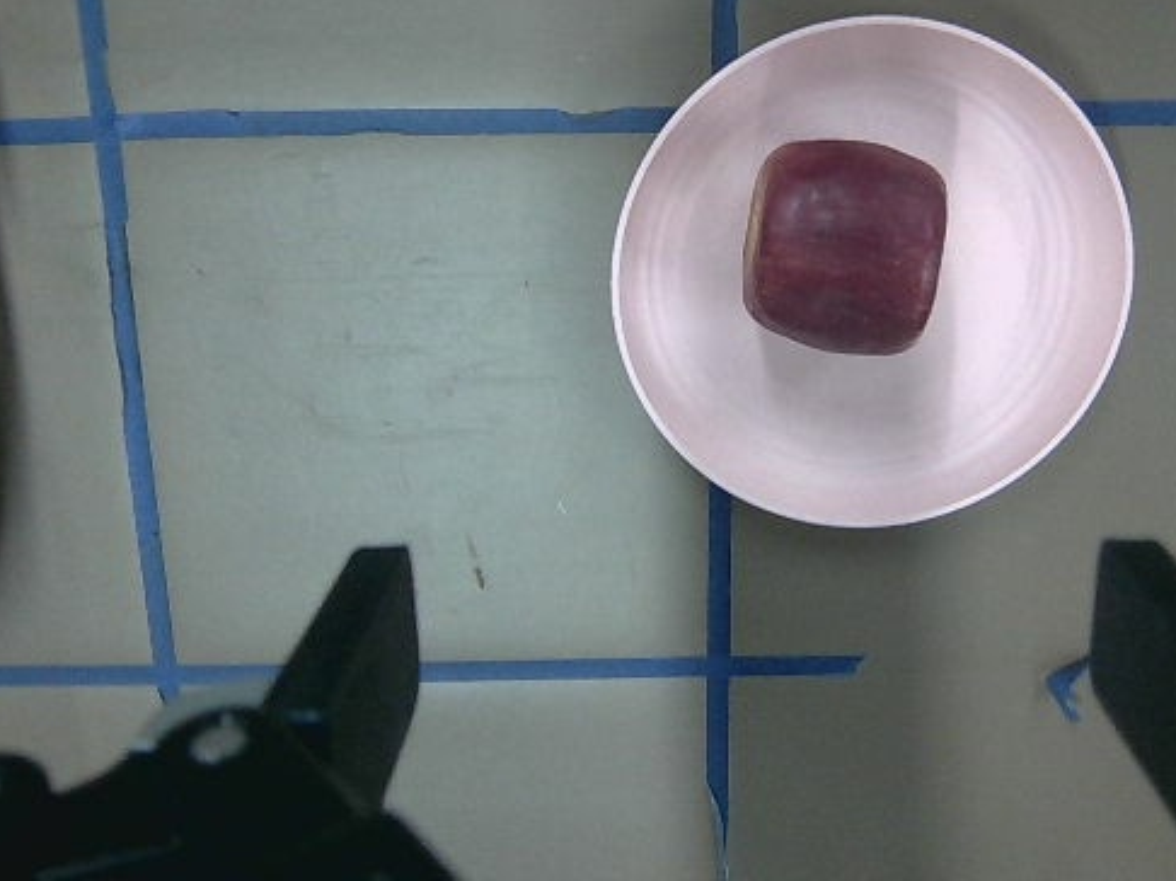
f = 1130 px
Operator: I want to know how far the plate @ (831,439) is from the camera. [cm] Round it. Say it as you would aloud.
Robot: forty-five centimetres
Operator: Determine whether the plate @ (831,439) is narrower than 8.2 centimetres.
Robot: no
